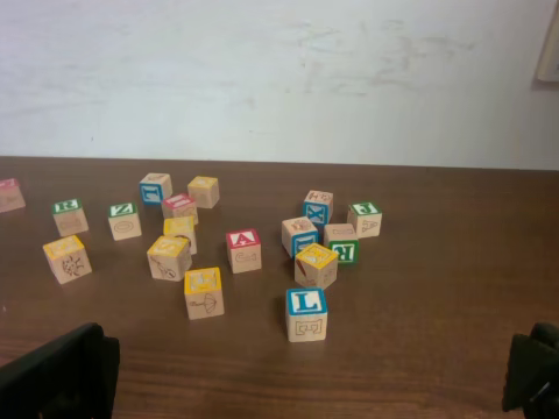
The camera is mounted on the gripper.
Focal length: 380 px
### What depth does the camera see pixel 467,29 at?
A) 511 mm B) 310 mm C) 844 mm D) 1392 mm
A

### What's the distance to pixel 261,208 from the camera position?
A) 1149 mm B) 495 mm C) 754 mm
B

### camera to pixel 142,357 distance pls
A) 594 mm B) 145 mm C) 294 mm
C

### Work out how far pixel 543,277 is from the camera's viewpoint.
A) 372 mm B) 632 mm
A

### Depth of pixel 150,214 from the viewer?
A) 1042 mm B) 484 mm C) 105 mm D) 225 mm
B

